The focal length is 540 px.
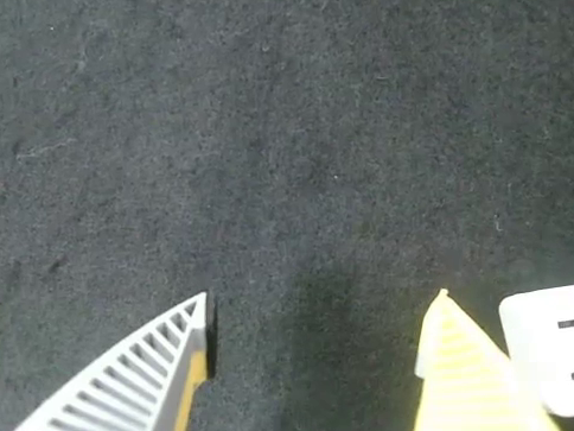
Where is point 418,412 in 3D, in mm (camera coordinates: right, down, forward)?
(35, 52, 147)

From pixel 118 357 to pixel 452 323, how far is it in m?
0.07

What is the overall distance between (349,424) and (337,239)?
5.1 cm

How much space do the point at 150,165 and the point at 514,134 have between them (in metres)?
0.11

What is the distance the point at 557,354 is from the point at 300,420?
6.6cm

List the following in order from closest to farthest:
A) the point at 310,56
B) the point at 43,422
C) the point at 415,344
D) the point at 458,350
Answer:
the point at 43,422 → the point at 458,350 → the point at 415,344 → the point at 310,56

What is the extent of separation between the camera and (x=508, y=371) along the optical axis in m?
0.11

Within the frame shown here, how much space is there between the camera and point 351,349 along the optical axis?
0.498 ft

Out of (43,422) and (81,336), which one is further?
(81,336)

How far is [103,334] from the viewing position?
15.8 centimetres

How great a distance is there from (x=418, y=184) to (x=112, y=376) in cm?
10.3

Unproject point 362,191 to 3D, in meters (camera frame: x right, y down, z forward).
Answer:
(0.022, -0.007, 0.162)

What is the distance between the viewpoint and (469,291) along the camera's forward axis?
6.04 inches

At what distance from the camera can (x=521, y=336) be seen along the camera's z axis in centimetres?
13.4

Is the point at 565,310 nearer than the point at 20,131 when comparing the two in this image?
Yes

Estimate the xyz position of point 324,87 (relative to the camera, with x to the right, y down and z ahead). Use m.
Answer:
(0.012, -0.040, 0.171)

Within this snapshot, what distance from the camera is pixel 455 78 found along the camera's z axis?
0.17 m

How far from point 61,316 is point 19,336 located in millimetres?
15

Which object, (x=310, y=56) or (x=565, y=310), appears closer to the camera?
(x=565, y=310)

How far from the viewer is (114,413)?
0.287ft

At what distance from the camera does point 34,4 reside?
0.617 feet

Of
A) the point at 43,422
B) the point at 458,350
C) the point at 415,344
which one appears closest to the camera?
the point at 43,422

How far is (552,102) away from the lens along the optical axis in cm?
16.4
